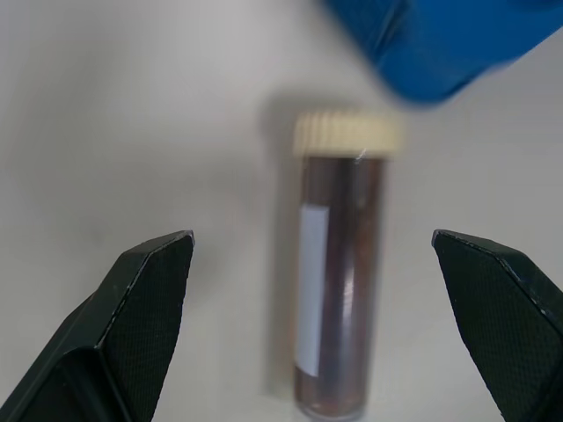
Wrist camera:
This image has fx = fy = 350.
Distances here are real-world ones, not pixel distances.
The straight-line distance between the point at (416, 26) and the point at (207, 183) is 9 cm.
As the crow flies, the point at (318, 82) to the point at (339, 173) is 4 cm.
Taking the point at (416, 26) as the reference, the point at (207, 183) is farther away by 5 cm.
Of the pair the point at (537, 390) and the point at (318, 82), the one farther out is the point at (318, 82).
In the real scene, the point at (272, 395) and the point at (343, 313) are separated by 6 cm, point to point.
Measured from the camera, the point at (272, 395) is 14 cm away.
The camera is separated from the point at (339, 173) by 11 cm.
